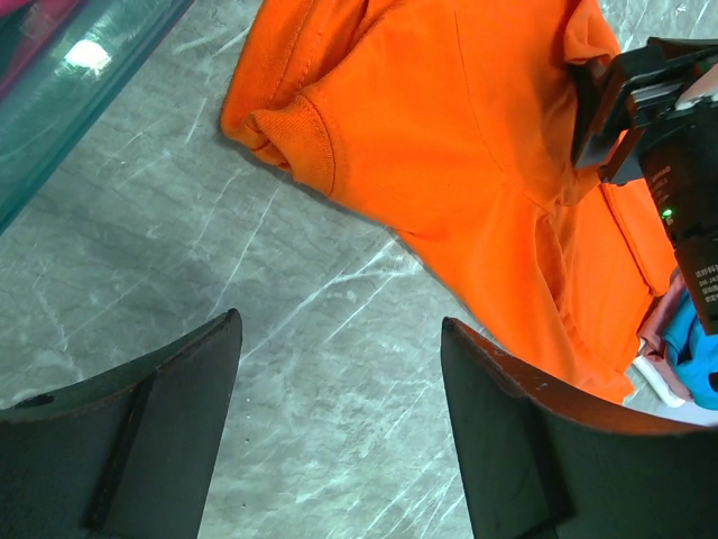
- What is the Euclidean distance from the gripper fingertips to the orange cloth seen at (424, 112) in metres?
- Approximately 0.135 meters.
